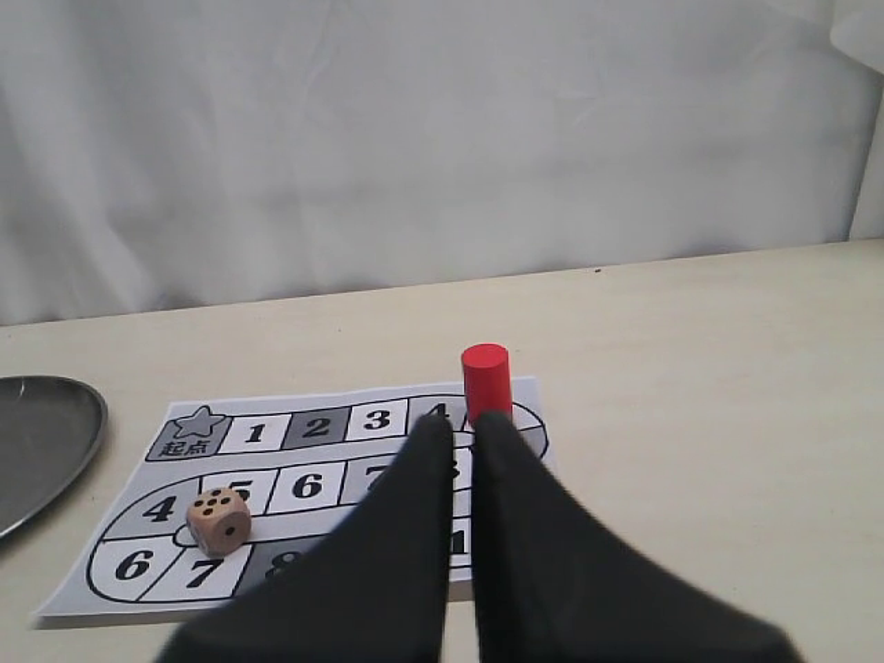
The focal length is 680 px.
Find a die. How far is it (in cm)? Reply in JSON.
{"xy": [218, 520], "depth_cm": 39.5}
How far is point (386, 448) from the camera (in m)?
0.479
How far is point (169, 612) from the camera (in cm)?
37.1
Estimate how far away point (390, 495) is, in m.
0.087
